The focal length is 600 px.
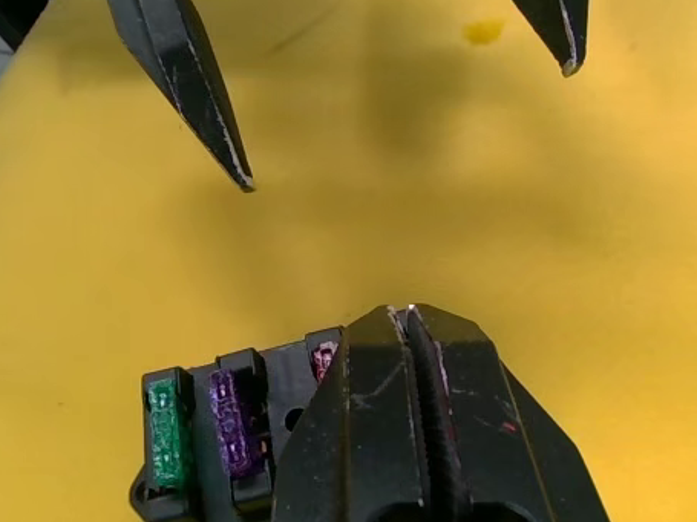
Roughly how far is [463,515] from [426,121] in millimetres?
139

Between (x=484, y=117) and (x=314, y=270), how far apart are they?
0.07 m

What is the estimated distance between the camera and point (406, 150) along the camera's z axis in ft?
0.58

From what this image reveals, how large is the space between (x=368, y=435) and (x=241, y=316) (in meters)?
0.10

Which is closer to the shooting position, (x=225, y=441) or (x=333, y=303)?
(x=225, y=441)

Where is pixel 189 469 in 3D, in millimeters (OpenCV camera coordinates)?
(-31, 40, 115)

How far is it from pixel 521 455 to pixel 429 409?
1.2 centimetres

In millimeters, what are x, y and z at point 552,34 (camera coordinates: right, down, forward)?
(44, -49, 129)

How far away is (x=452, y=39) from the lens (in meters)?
0.20

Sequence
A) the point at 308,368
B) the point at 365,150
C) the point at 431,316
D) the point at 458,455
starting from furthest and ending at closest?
the point at 365,150 → the point at 308,368 → the point at 431,316 → the point at 458,455

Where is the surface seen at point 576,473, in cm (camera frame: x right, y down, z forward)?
(2.5, 2.3, 6.4)

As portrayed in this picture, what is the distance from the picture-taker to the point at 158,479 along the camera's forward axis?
0.11m

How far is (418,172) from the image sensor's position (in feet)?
0.57

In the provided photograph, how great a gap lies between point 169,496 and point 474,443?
71 millimetres

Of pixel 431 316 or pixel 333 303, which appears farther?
pixel 333 303

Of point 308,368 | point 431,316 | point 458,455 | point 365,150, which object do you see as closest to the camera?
point 458,455

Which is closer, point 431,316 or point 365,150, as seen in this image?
point 431,316

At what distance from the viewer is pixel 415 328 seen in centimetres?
8.7

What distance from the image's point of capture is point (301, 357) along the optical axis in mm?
125

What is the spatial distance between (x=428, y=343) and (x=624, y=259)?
8.8 cm

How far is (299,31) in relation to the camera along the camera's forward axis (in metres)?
0.21

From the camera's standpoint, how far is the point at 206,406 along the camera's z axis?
12.5 centimetres

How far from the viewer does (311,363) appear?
0.402 feet
